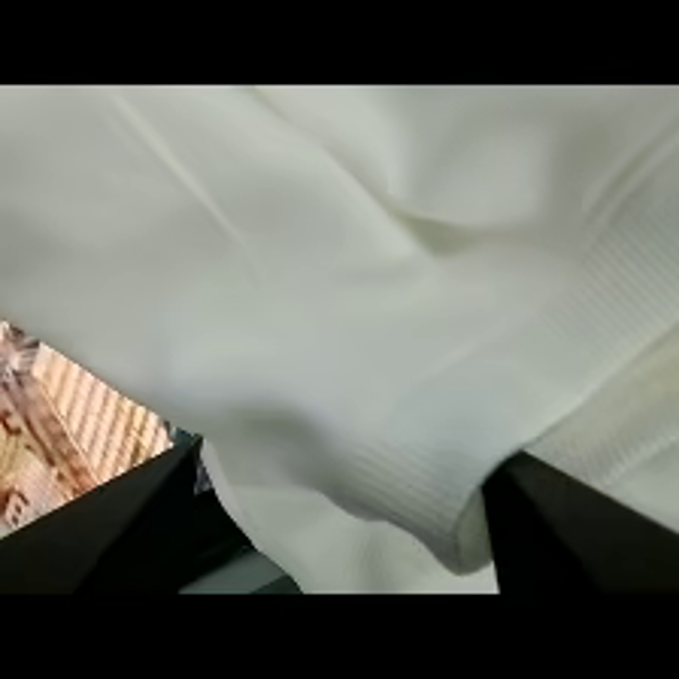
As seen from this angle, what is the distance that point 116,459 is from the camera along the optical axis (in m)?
0.25

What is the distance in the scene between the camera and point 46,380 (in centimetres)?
24.7

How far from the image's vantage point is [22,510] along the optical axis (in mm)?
255

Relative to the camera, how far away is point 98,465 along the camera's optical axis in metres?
0.25

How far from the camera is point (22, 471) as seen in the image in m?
0.25

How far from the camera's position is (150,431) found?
24.9 centimetres

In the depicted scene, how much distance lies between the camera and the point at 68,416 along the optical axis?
0.820ft

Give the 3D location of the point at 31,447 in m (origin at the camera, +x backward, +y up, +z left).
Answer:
(-0.251, -0.033, 0.098)

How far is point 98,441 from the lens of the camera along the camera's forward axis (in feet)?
0.82

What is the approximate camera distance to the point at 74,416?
0.25 meters
